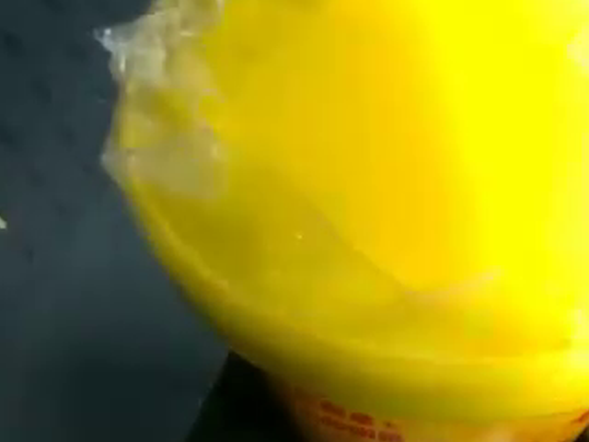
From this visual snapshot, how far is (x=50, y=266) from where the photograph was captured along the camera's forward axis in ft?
0.954

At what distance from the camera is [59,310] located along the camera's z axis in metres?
0.279

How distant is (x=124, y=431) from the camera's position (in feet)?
0.812

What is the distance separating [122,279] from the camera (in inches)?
11.17

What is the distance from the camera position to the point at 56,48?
28.3 centimetres

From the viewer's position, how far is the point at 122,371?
0.261 meters

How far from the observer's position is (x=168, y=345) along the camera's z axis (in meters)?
0.265

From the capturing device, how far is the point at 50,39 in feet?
0.915

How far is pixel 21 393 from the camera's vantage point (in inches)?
10.28
